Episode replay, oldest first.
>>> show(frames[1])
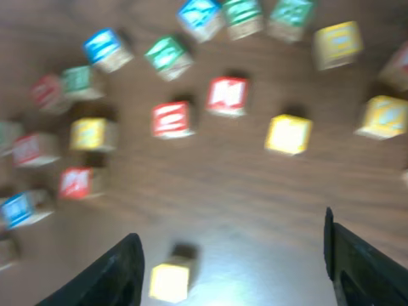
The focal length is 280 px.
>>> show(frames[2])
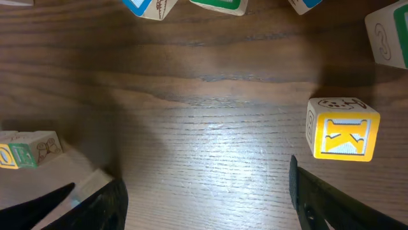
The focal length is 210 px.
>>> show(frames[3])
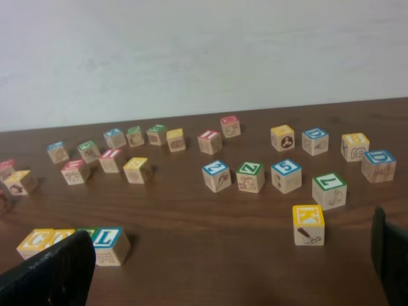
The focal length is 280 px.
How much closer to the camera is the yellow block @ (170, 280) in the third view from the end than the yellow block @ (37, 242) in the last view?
51 mm
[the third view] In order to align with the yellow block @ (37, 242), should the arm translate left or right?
Left
